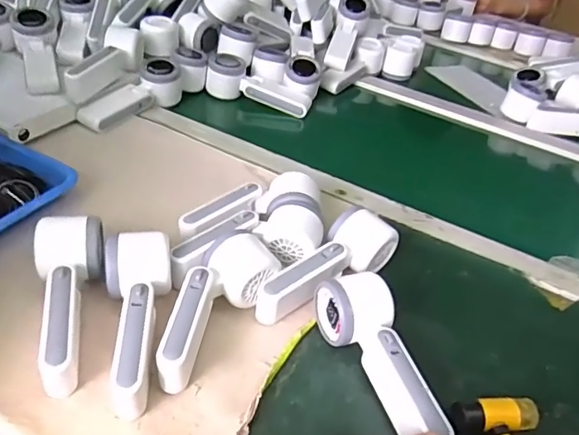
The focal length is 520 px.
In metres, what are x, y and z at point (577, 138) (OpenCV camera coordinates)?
(0.483, -0.132, 0.880)

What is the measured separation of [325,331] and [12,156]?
0.415 meters

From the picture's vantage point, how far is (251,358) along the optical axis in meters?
0.443

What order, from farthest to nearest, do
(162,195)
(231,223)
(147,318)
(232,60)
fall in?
1. (232,60)
2. (162,195)
3. (231,223)
4. (147,318)

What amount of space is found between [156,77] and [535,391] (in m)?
0.624

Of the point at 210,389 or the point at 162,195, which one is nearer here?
the point at 210,389

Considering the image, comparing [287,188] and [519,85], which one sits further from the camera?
[519,85]

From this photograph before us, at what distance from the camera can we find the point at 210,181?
2.180 feet

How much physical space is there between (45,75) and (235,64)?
0.277 metres

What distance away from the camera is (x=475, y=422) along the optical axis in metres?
0.401

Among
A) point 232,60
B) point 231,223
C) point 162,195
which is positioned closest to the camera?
point 231,223

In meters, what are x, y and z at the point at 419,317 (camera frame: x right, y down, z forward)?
(0.129, 0.100, 0.515)

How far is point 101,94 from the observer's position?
0.718m

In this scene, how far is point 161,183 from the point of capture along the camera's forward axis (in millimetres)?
645

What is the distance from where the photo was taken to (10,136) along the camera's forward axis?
0.610 metres

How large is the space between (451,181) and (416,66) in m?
0.234

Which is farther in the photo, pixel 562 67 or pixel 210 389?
pixel 562 67

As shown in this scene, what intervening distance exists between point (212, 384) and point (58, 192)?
276 mm

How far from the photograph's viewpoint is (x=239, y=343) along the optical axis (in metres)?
0.456

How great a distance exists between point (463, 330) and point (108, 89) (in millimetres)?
557

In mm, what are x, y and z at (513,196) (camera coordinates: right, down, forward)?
(423, -39, 987)

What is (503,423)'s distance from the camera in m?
0.405

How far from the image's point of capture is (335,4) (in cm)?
100.3
